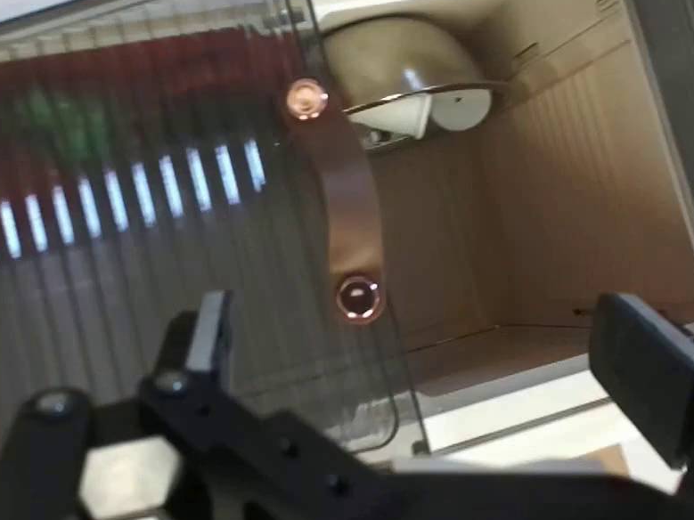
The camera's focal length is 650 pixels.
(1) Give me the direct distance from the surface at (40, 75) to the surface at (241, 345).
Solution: 0.151 meters
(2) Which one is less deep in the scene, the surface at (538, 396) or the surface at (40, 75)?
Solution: The surface at (40, 75)
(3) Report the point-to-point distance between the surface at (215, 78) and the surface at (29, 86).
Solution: 0.083 meters
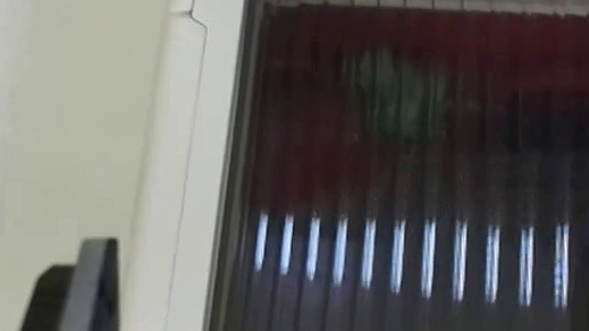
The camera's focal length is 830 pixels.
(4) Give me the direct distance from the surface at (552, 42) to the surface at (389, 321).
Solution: 0.143 meters
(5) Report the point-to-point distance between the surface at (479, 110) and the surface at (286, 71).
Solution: 0.086 meters
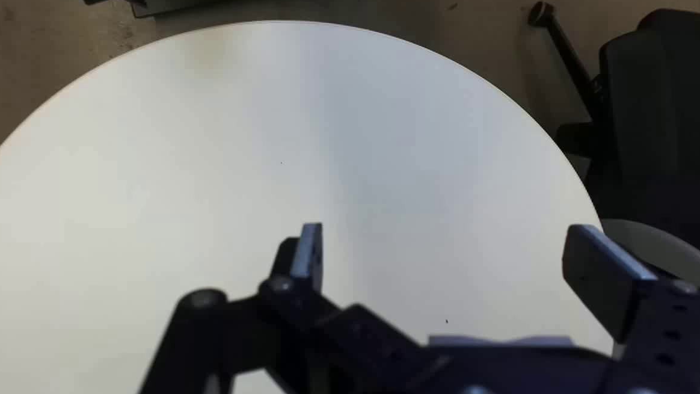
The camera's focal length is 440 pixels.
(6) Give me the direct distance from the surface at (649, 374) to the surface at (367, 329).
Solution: 0.052 meters
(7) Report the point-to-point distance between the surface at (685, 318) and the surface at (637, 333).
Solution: 0.017 meters
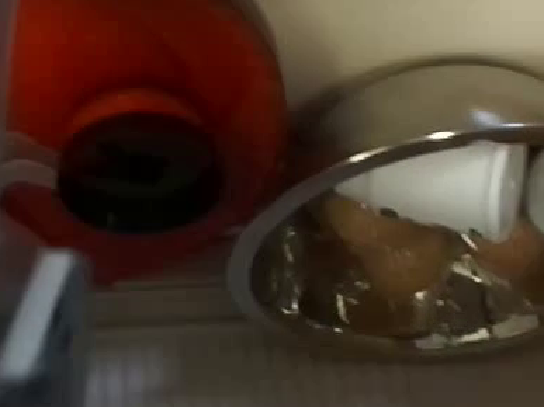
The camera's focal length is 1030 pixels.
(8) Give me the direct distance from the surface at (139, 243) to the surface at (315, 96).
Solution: 0.101 meters
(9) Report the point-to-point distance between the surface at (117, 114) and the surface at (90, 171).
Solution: 0.033 meters
